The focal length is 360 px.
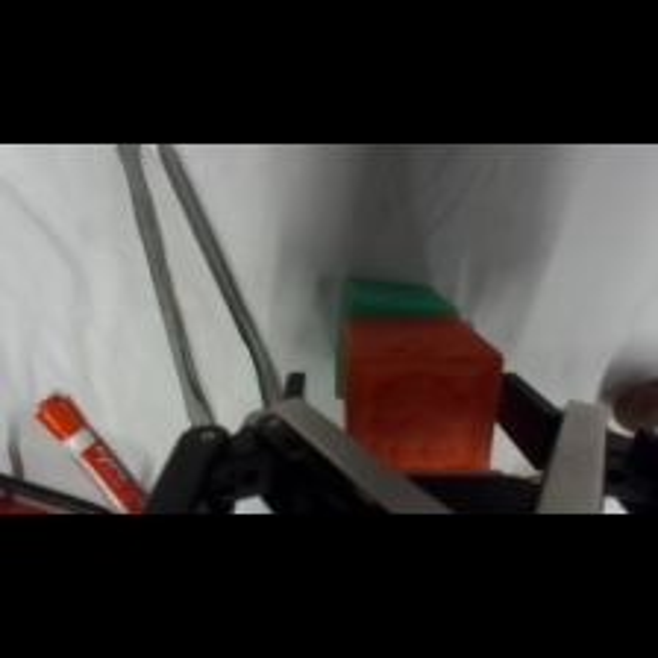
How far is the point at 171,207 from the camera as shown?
202mm

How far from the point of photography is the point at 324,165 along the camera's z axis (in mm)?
195

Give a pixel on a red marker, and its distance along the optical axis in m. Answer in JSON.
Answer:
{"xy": [83, 442], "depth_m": 0.240}

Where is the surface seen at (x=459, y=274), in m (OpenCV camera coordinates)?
(0.077, -0.035, 0.212)

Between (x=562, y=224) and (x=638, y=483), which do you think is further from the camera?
(x=562, y=224)

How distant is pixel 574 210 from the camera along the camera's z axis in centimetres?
20.1

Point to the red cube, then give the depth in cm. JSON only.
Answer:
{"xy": [421, 398], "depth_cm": 12.5}

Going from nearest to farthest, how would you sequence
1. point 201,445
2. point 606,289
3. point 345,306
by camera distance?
point 201,445 → point 345,306 → point 606,289

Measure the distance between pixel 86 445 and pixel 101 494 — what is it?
50 mm

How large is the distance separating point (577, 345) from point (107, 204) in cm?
29.6

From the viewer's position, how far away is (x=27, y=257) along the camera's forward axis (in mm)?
212

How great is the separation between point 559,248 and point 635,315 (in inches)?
2.68

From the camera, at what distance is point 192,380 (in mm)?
233

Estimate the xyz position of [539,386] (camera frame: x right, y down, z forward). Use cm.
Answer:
(13.7, 3.5, 23.4)

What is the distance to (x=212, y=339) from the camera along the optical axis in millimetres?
226

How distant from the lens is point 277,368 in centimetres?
23.1

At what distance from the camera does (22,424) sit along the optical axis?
0.813 ft

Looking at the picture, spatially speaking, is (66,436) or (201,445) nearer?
(201,445)

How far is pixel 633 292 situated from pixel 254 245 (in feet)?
0.752
